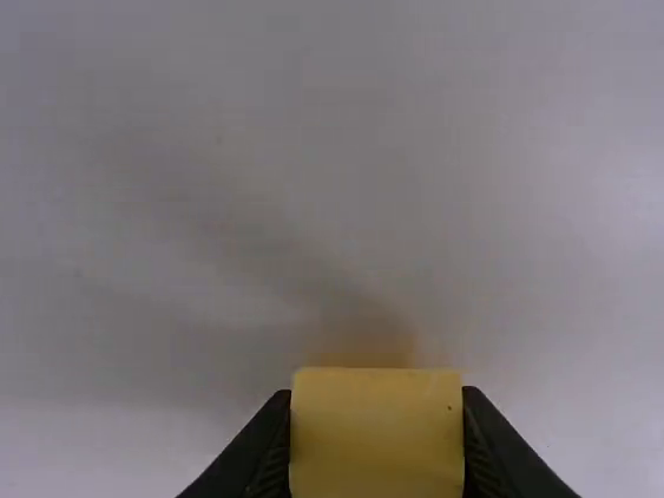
Input: How far is the yellow block at column 355, row 460 from the end of the gripper fingers (inches)? Leave out the unit.
Output: 1.2
